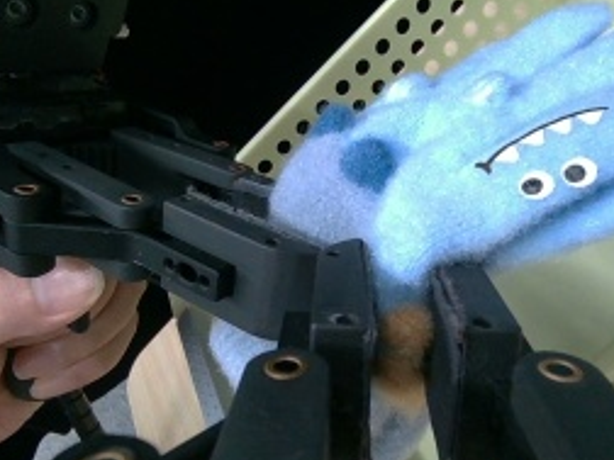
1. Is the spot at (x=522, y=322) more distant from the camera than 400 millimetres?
no
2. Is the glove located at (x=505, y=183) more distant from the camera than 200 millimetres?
no
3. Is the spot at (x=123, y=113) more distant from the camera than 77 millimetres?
yes
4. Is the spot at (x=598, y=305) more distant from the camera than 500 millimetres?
no
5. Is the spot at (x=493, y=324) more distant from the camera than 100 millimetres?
no
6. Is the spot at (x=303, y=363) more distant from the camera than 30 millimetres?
yes
